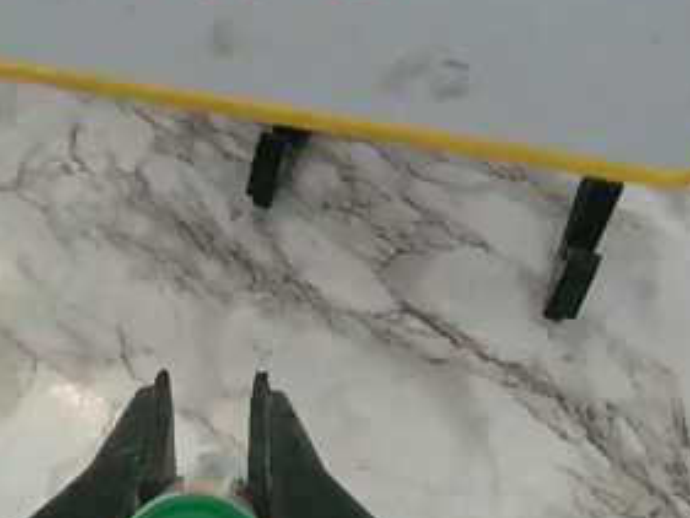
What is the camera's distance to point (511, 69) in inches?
11.99

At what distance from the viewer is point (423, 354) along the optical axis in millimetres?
430

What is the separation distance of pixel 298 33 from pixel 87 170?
194 millimetres

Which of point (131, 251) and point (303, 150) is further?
point (303, 150)

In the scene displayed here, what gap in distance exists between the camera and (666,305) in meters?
0.455

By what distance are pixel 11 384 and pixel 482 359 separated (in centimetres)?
20.6

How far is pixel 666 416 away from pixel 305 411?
157 millimetres

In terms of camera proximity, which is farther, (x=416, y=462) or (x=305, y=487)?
(x=416, y=462)

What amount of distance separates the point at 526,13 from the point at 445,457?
19.4cm

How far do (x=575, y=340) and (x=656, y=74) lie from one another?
166 millimetres

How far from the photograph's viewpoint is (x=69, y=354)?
41.1cm

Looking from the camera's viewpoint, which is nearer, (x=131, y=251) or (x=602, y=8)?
(x=602, y=8)

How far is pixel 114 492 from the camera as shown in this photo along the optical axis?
3.93 inches

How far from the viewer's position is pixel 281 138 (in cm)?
43.8

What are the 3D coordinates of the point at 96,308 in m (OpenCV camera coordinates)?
(-0.111, 0.022, 0.423)

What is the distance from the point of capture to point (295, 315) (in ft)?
1.420

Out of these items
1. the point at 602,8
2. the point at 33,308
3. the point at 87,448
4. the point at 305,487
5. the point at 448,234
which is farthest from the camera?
the point at 448,234

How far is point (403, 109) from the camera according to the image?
1.023 ft

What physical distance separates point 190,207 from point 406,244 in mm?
103

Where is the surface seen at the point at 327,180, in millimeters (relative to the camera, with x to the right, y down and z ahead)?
(-9, -38, 469)

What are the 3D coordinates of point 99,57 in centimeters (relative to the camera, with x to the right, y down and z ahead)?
(-7.8, -6.4, 30.3)

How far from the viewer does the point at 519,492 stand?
1.328 ft

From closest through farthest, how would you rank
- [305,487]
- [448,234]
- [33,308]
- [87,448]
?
[305,487]
[87,448]
[33,308]
[448,234]
